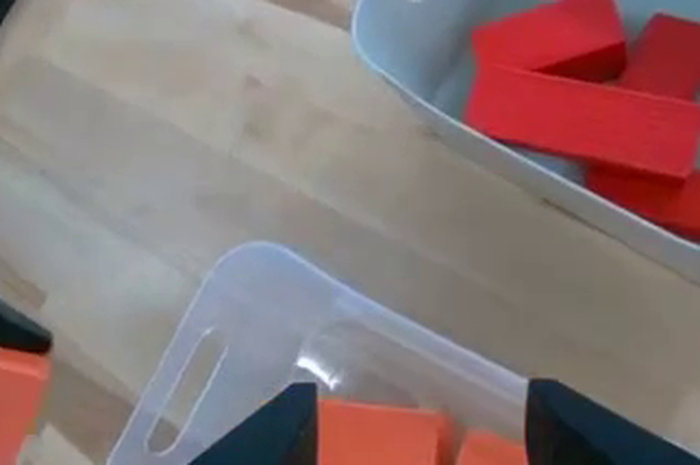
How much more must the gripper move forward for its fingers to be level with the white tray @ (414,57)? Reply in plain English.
The forward distance from the fingertips along the gripper's pointing direction to the white tray @ (414,57) is 24.1 cm.
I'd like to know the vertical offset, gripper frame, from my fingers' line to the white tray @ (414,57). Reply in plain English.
Measured in the wrist cam image, the white tray @ (414,57)'s vertical distance from the end effector's aim line is 4.2 cm up.
